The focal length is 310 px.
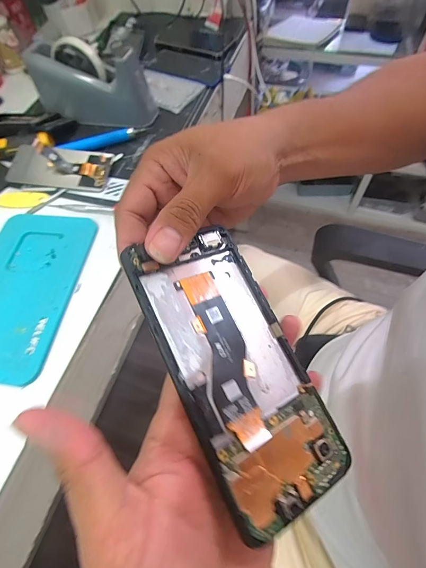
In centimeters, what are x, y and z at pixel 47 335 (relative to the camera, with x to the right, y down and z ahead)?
(-18.8, 5.8, 35.4)

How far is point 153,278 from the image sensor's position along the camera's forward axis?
177mm

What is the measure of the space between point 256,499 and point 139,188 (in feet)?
0.58

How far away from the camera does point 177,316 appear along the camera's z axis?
0.17 metres

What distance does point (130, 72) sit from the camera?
0.47 metres

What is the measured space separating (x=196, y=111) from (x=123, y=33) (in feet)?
1.01

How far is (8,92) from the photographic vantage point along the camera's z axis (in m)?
0.66

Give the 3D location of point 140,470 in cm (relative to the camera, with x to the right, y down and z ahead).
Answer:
(-3.3, 8.4, 14.0)

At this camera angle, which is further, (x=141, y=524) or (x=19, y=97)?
(x=19, y=97)

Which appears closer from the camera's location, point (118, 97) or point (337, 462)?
point (337, 462)

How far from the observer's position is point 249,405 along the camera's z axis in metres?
0.16

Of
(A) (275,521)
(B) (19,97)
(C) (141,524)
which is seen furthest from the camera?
(B) (19,97)

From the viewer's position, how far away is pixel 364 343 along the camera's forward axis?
0.30 meters

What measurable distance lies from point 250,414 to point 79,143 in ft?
1.65

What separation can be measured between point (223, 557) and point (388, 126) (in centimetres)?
33.3

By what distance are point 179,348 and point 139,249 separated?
6.1 cm

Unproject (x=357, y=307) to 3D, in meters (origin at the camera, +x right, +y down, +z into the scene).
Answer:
(0.223, 0.036, 0.481)

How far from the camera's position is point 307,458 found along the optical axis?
16.0cm

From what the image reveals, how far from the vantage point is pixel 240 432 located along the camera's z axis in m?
0.15

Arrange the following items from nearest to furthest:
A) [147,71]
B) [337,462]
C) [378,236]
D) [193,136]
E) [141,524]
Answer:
1. [141,524]
2. [337,462]
3. [193,136]
4. [378,236]
5. [147,71]

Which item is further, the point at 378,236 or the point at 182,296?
the point at 378,236

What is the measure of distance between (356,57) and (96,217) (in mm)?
914

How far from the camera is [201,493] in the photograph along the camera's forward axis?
14.4 cm
